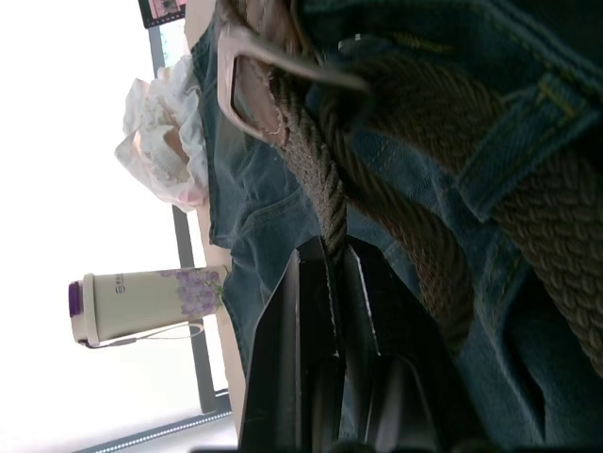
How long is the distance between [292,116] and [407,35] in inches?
1.76

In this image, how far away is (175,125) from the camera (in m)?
0.544

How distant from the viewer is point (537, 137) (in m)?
0.079

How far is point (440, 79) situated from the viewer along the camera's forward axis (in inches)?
3.59

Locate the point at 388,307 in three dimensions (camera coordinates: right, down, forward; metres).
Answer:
(0.015, 0.014, 0.066)

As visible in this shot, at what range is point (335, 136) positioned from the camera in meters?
0.090

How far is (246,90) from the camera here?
0.343 feet

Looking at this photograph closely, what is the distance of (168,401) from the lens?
71.9 cm

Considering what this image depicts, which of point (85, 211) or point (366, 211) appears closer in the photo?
point (366, 211)

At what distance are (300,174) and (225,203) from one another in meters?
0.361

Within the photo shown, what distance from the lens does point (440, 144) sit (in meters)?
0.093

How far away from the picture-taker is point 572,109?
2.99 inches

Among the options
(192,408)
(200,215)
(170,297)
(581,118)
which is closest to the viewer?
(581,118)

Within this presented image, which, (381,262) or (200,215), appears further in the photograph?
(200,215)

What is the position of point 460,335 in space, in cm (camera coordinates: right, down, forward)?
(3.8, 2.6, 8.9)

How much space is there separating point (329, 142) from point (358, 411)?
0.059m

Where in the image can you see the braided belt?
[325,194]

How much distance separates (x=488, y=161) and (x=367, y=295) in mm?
45

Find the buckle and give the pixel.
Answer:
(253, 72)
